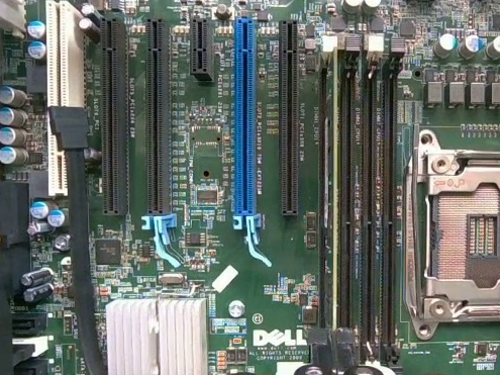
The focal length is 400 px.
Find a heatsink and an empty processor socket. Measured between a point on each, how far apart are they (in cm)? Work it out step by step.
Heatsink: pixel (155, 344), depth ≈ 18.5 cm
Empty processor socket: pixel (483, 228), depth ≈ 19.5 cm
Offset across the image ≈ 16.6 cm
Depth offset = 19.5 - 18.5 = 1.0 cm
Straight-line distance = sqrt(offset across the image^2 + depth offset^2) = sqrt(16.6^2 + 1.0^2) = 16.6 cm
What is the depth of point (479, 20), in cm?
19.5
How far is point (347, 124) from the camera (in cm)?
19.2
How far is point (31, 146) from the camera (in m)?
0.19
